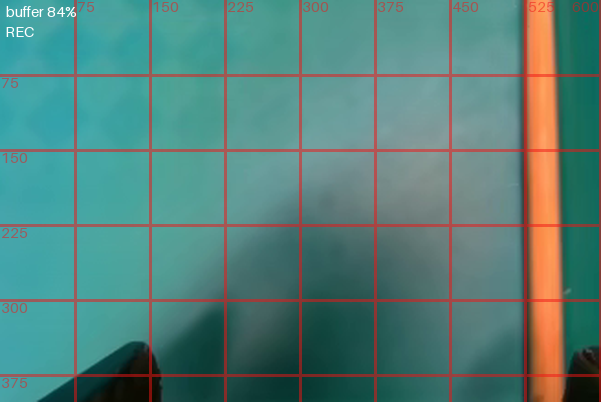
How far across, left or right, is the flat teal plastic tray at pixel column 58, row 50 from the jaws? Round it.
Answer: 3 in left.
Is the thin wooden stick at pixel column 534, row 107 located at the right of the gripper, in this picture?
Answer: Yes.
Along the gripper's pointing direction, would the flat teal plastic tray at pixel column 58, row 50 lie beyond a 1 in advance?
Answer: Yes.
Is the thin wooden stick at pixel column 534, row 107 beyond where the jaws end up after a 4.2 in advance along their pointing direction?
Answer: No.
